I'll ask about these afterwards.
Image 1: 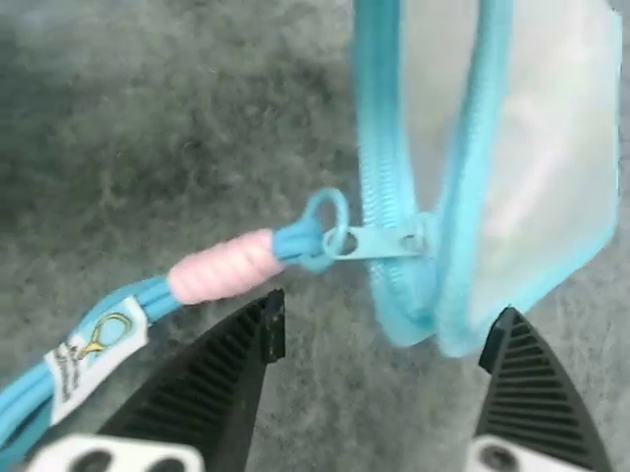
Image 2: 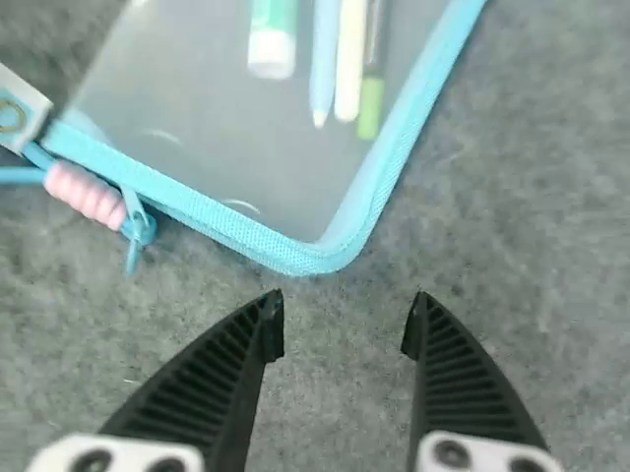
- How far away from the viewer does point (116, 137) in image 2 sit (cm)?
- 18 cm
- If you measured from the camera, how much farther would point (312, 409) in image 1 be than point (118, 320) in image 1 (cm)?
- 4 cm
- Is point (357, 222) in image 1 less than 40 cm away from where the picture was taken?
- Yep
